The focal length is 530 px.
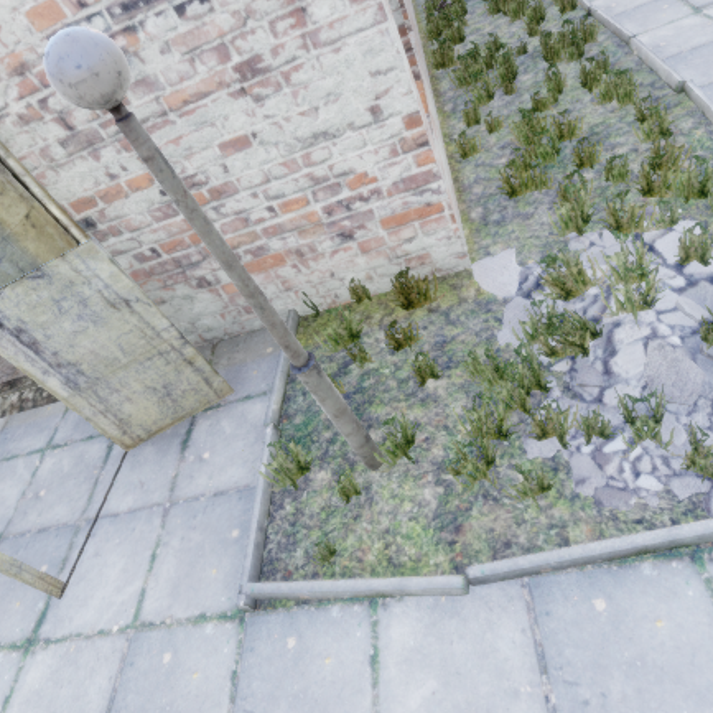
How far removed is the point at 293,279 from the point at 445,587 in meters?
3.32

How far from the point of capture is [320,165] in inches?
179

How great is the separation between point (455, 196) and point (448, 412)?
297 centimetres

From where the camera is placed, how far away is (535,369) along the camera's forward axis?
395cm

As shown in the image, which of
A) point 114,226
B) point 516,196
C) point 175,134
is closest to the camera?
point 175,134

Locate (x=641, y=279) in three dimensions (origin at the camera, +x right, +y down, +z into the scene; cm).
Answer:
(231, -64, 415)

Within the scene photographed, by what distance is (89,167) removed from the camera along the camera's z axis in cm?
462

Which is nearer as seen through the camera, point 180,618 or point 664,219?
point 180,618

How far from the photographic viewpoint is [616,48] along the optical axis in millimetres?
7067

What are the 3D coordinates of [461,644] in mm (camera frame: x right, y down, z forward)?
(643, 1711, 3377)

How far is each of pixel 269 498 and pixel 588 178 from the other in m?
4.63

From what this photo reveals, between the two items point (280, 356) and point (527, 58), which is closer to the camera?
point (280, 356)

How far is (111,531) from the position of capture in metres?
5.09

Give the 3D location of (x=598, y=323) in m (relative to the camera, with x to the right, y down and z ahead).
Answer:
(1.85, -0.27, 3.96)

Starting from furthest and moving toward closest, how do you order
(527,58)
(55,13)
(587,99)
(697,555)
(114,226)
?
(527,58), (587,99), (114,226), (55,13), (697,555)

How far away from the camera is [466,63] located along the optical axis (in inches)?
307

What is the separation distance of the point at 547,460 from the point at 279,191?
322 cm

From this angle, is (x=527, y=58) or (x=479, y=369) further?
(x=527, y=58)

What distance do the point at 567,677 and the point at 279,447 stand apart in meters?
2.44

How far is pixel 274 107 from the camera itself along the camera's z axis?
4.17 meters

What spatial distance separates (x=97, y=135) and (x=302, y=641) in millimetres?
4254

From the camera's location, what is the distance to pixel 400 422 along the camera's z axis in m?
4.55

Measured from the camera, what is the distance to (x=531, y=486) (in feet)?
11.8
